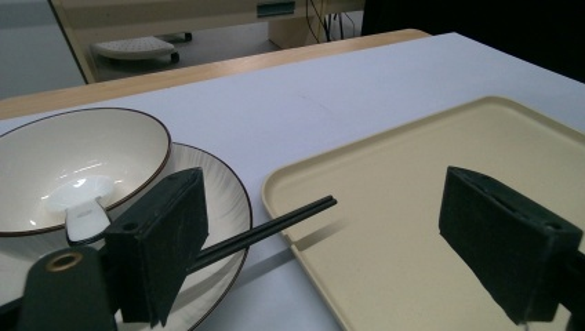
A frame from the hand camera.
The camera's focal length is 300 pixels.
Camera distance of the chopsticks near (269, 228)?
(A) 19.2 cm
(B) 67.3 cm
(C) 10.2 cm
(D) 35.9 cm
-> A
in the picture how much farther away the tray near (427, 159) is than the plate near (221, 207)
(A) 7.5 cm
(B) 4.1 cm
-> A
How far back from the lens is the spot at pixel (490, 184)?
(A) 3.8 cm
(B) 8.0 cm
-> B
So how far away from us is the spot at pixel (135, 164) in this picture?
(A) 22.7 cm
(B) 6.4 cm
(C) 12.0 cm
(D) 42.9 cm
-> A
